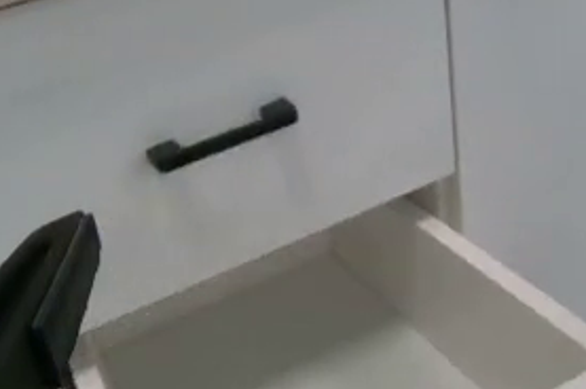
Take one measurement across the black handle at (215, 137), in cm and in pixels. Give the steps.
Physical span ≈ 10.5 cm
Endpoints: (148, 163), (295, 108)
Apparent span = √((295 − 148)² + (163 − 108)²) = 157 px
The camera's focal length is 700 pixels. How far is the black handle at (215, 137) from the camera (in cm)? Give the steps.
Depth = focal length × physical span / apparent span = 700 × 10.5 / 157 = 46.8 cm
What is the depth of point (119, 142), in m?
0.451
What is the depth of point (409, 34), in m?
0.511
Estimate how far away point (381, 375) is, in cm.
67.0
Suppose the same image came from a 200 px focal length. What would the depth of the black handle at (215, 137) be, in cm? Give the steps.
Depth = focal length × physical span / apparent span = 200 × 10.5 / 157 = 13.4 cm
